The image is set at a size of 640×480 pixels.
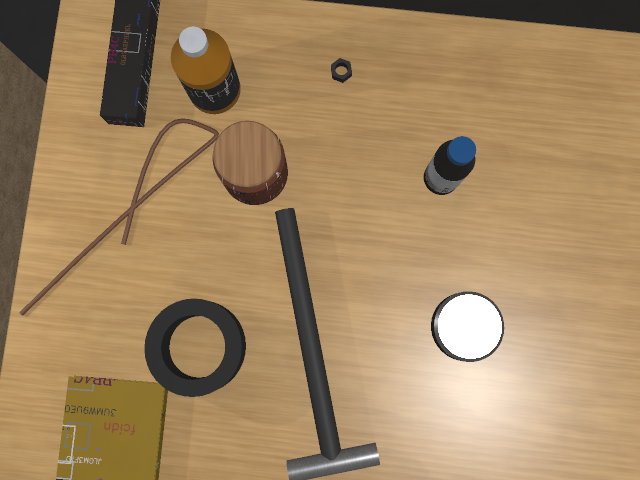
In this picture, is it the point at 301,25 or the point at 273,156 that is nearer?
the point at 273,156

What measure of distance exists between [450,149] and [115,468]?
543 millimetres

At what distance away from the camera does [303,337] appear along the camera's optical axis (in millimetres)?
884

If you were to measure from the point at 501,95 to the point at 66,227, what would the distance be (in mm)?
588

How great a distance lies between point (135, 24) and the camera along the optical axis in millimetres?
919

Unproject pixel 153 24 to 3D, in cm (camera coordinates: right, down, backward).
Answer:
(-21.6, -28.0, -94.2)

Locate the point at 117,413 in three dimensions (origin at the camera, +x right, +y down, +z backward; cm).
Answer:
(-24.5, 21.0, -87.6)

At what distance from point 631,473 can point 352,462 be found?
0.343 m

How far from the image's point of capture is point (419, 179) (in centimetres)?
93.3

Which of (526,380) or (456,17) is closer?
(526,380)

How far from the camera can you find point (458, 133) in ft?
3.086

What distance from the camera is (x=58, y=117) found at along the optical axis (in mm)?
945

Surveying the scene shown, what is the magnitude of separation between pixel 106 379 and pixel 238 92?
399mm

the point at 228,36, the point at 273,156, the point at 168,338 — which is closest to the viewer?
the point at 273,156

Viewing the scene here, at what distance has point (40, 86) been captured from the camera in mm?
1459

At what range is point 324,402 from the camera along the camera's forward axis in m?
0.873

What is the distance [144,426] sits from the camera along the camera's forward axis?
87.4 cm
